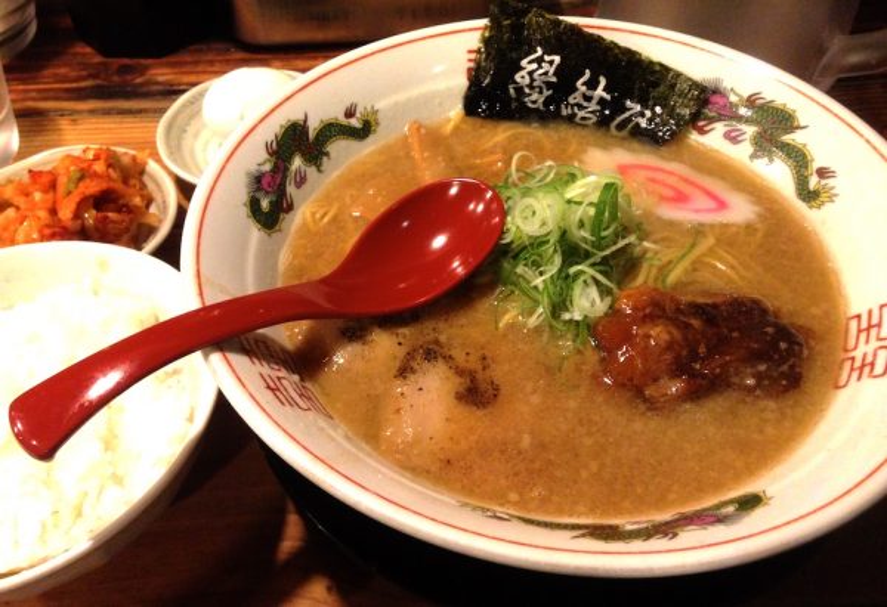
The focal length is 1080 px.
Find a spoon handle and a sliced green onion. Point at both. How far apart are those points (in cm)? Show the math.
Spoon handle: at (145, 358), depth ≈ 29.4 cm
Sliced green onion: at (563, 244), depth ≈ 36.3 cm
Offset in the image plane ≈ 12.7 cm
Depth offset = 36.3 − 29.4 = 6.9 cm
Distance = √(offset in the image plane² + depth offset²) = √(12.7² + 6.9²) = 14.5 cm
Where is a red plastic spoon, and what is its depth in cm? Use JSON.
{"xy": [351, 290], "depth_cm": 34.3}
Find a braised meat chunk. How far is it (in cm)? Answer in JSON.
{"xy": [697, 346], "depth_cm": 33.6}
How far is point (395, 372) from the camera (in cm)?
34.4
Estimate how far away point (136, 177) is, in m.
0.45
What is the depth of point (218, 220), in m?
0.34
